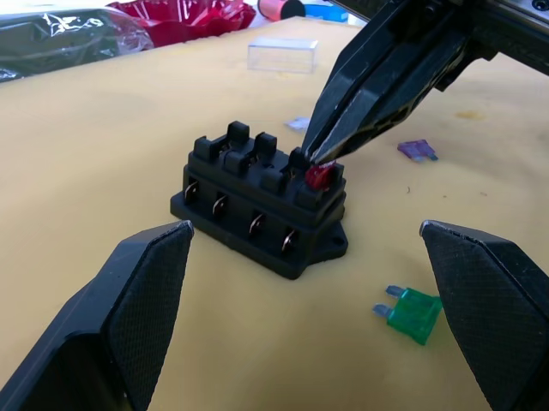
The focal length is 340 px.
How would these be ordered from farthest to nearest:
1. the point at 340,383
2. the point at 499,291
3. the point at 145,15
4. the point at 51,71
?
the point at 145,15 → the point at 51,71 → the point at 340,383 → the point at 499,291

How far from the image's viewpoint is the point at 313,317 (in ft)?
0.383

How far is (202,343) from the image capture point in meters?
0.107

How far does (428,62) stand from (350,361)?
0.108 m

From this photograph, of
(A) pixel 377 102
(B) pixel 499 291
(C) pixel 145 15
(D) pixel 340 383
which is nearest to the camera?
(B) pixel 499 291

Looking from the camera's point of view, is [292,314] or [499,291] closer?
[499,291]

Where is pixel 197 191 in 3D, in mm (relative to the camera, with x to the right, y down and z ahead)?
(-35, -5, 155)

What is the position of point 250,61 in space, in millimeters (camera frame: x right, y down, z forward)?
(-23, -148, 354)

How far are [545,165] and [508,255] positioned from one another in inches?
6.81

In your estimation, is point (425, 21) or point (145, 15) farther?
point (145, 15)

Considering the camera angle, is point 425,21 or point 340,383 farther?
point 425,21

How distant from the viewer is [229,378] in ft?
0.318

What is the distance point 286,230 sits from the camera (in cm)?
13.1

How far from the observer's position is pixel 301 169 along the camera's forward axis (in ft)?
0.458

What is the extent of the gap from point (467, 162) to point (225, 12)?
513 millimetres

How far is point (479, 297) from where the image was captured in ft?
0.243

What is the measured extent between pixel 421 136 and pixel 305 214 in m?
0.147

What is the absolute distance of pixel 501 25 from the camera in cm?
12.2

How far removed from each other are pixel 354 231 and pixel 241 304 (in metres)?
0.061

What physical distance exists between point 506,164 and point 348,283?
144 mm

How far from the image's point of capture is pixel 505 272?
0.067 m

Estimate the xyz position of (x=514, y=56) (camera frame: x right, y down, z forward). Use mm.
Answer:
(91, -55, 124)

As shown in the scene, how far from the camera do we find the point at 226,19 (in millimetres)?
538
